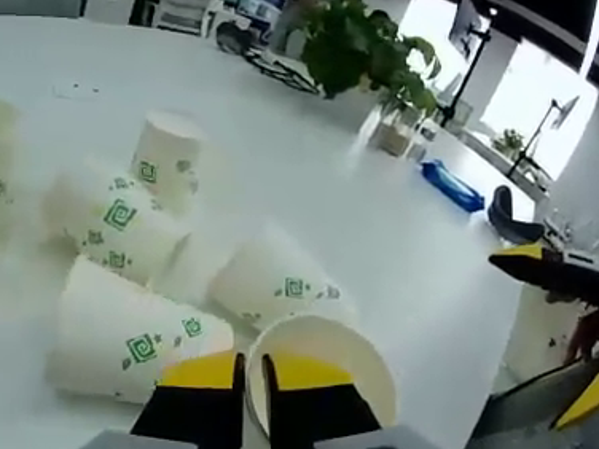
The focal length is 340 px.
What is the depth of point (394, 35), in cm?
66.3
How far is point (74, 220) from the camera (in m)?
0.18
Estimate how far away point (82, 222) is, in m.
0.18
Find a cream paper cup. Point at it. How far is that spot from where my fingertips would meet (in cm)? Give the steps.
Where the fingertips would meet: pixel (246, 323), depth ~ 12.4 cm
Cream paper cup: pixel (169, 150), depth ~ 24.2 cm
Forward = object depth - fingertip depth = 24.2 - 12.4 = 11.8 cm
Right of the fingertips ~ -5.9 cm
Down from the fingertips ~ -8.2 cm
Distance = sqrt(forward**2 + right**2 + down**2) = sqrt(11.8**2 + (-5.9)**2 + (-8.2)**2) = 15.5 cm
